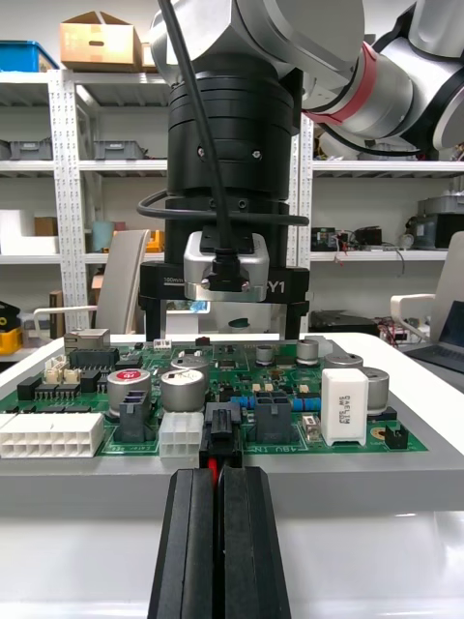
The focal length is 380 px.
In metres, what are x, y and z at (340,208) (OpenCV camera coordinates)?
(0.872, -0.777, 2.948)

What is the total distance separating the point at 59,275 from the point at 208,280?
2773 millimetres

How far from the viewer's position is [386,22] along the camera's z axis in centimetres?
263.0

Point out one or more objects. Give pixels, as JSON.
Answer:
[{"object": "wire harness", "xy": [213, 466]}]

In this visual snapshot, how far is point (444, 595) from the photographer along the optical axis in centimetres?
12.9

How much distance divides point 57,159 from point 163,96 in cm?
80.6

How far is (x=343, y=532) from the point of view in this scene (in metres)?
0.130

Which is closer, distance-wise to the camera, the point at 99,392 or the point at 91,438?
the point at 91,438

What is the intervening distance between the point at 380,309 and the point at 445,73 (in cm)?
288.0

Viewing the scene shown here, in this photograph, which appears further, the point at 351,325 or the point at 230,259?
the point at 351,325

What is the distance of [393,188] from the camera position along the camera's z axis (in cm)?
293.8

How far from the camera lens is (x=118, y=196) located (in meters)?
2.738

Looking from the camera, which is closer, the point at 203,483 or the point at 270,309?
the point at 203,483

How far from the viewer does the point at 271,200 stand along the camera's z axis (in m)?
0.257

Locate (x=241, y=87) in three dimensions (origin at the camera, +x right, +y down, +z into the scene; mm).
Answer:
(8, -141, 240)

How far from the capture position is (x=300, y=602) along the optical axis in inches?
5.07

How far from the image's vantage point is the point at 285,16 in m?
0.225

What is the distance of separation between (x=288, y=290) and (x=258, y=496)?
17.4cm
